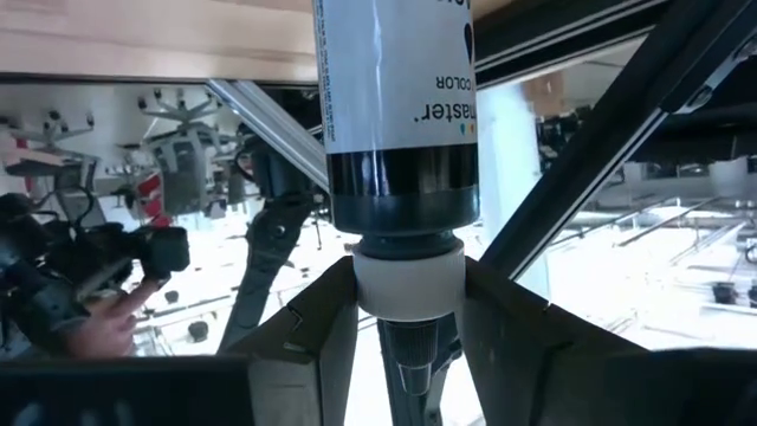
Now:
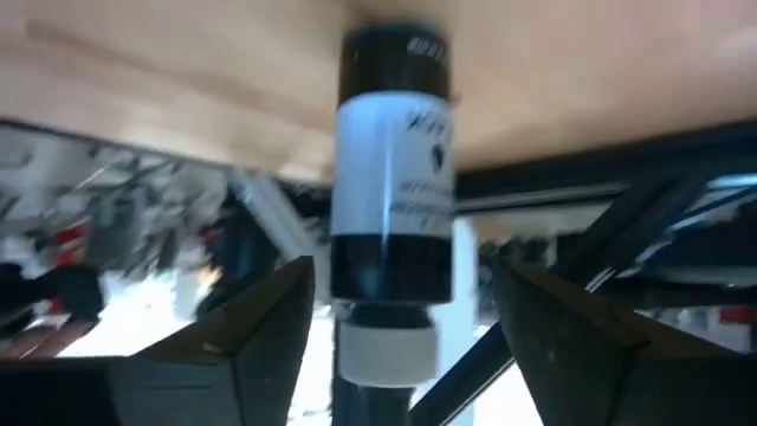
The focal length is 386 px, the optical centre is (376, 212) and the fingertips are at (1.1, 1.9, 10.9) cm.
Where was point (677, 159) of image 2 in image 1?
out of view
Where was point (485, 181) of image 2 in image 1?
[496, 28]
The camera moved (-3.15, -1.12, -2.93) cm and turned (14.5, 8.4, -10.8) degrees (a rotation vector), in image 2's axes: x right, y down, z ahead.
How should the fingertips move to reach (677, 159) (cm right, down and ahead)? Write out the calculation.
In image 1: out of view, so can't triangulate
Depth ~ 17.4 cm
Right of the camera = (x - centre x) * depth / focal length = (677 - 376) * 17.4 / 386 = 13.6 cm
Down from the camera = (y - centre y) * depth / focal length = (159 - 212) * 17.4 / 386 = -2.4 cm
Offset = (right, down, depth) - fingertips = (13.6, -2.4, 17.4) - (1.1, 1.9, 10.9) = (12.5, -4.3, 6.5) cm
Would the fingertips close on that exact spot? no
